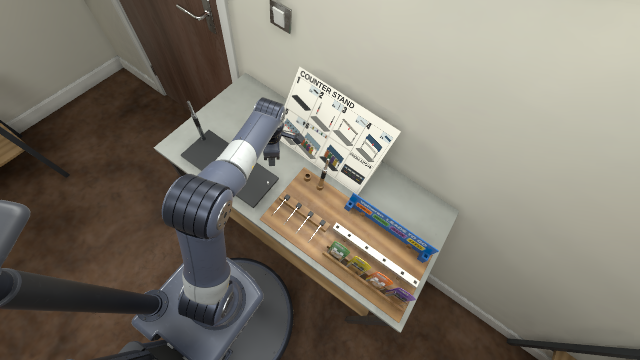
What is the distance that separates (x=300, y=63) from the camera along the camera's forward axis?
1072 millimetres

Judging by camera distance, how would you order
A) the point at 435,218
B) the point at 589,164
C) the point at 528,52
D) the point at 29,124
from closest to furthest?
the point at 528,52
the point at 589,164
the point at 435,218
the point at 29,124

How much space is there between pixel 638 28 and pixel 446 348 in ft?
5.640

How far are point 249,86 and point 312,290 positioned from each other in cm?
119.2

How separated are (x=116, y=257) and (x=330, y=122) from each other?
151.3cm

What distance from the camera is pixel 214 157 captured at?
3.602ft

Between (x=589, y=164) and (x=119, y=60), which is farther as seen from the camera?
(x=119, y=60)

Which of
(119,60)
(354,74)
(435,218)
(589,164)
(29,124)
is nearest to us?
(589,164)

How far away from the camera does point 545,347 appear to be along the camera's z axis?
4.867ft

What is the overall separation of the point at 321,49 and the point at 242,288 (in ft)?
2.704

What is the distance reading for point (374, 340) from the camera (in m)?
1.650

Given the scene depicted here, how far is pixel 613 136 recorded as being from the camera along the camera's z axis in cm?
64.8

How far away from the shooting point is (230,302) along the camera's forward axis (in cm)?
77.1

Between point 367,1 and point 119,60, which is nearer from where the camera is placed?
point 367,1

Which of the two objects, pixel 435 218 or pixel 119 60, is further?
pixel 119 60

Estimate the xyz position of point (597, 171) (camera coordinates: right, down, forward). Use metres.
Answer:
(0.696, -0.021, 0.725)

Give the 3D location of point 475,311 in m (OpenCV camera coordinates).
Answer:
(0.936, 0.791, 1.739)

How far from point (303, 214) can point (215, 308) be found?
1.397ft

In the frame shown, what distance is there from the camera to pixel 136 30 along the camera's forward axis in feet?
5.522

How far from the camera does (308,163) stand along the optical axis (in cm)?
115.6

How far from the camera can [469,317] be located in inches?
69.67

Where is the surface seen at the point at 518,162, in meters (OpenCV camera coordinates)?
(0.576, -0.051, 0.839)

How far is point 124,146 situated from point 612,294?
2.616m
